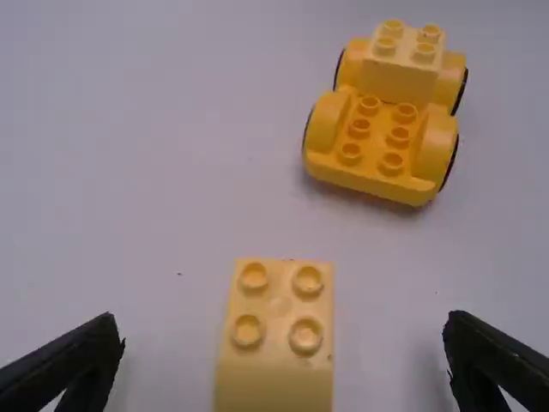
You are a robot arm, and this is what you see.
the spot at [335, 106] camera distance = 14 centimeters.
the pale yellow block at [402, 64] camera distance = 14 centimeters.
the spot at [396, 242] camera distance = 13 centimeters.
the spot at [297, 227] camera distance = 14 centimeters.
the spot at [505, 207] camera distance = 14 centimeters.
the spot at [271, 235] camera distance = 14 centimeters.
